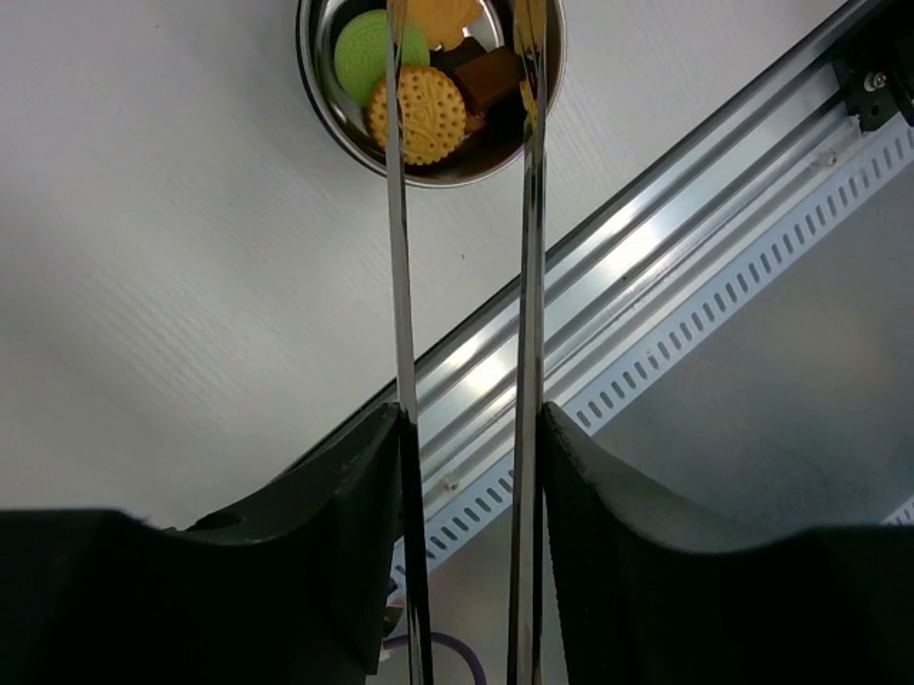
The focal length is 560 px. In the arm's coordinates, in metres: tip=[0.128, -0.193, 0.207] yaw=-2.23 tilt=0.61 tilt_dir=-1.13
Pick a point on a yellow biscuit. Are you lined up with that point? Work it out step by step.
Yellow biscuit: pixel (443, 20)
Spot straight below the gripper: (371, 270)
Gap right in the picture ≈ 0.037 m
Gap up in the picture ≈ 0.125 m
Picture right, in the arm's axes = (cos(yaw), sin(yaw)) = (cos(-2.23), sin(-2.23)) = (-0.612, -0.790)
Picture up, in the arm's axes = (-sin(yaw), cos(yaw)) = (0.790, -0.612)
Move = gap right × picture right + gap up × picture up = 0.037 × (-0.612, -0.790) + 0.125 × (0.790, -0.612) = (0.076, -0.106) m
New position = tip + move = (0.128, -0.193) + (0.076, -0.106) = (0.204, -0.299) m
Distance to move = √(0.076² + (-0.106)²) = 0.130 m
Lined up (within 0.02 m)? 0.130 ≥ 0.02, so no
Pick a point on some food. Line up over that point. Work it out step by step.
Food: pixel (433, 107)
Spot straight below the gripper: (371, 270)
Gap right in the picture ≈ 0.030 m
Gap up in the picture ≈ 0.087 m
Picture right, in the arm's axes = (cos(yaw), sin(yaw)) = (cos(-2.23), sin(-2.23)) = (-0.612, -0.790)
Picture up, in the arm's axes = (-sin(yaw), cos(yaw)) = (0.790, -0.612)
Move = gap right × picture right + gap up × picture up = 0.030 × (-0.612, -0.790) + 0.087 × (0.790, -0.612) = (0.050, -0.077) m
New position = tip + move = (0.128, -0.193) + (0.050, -0.077) = (0.178, -0.270) m
Distance to move = √(0.050² + (-0.077)²) = 0.092 m
Already lined up (within 0.02 m)? 0.092 ≥ 0.02, so no
